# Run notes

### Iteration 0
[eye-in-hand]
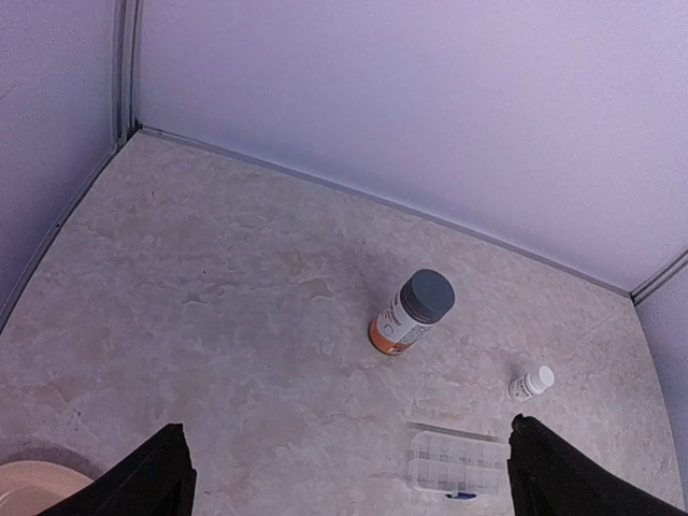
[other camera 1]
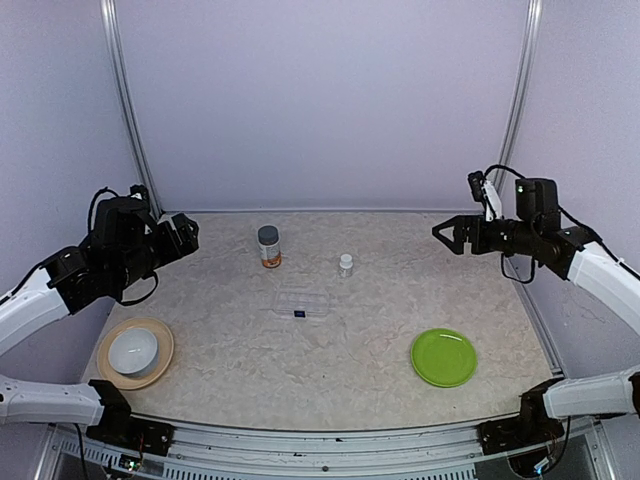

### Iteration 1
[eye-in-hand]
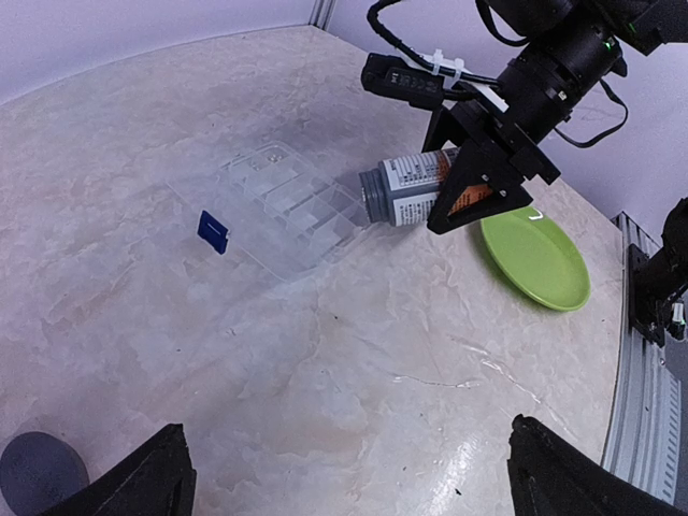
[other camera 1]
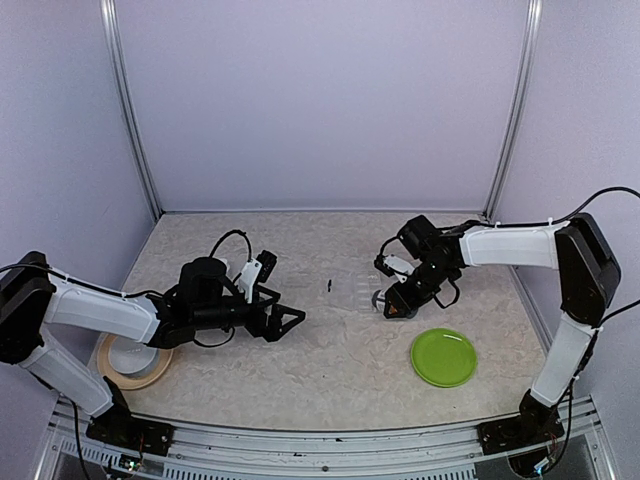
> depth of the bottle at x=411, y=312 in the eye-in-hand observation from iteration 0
around 37.0 cm
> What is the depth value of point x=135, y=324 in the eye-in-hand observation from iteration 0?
around 34.8 cm
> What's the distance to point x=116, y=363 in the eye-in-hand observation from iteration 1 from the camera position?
around 19.3 cm
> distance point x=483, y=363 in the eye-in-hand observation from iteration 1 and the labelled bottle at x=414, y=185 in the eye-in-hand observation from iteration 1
around 14.6 cm
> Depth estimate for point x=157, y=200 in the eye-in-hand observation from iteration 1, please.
around 27.9 cm
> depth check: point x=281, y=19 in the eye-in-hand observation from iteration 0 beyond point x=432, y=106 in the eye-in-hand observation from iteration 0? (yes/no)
no
